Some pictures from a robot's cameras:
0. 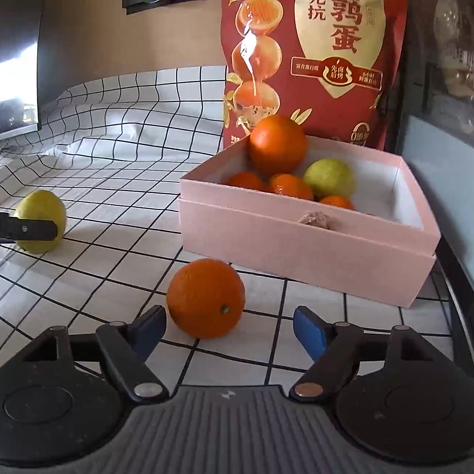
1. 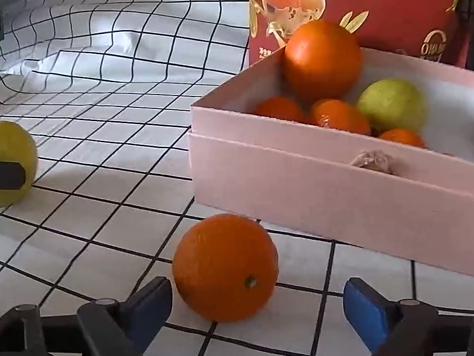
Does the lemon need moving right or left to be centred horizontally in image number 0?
left
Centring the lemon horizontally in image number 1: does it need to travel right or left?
left
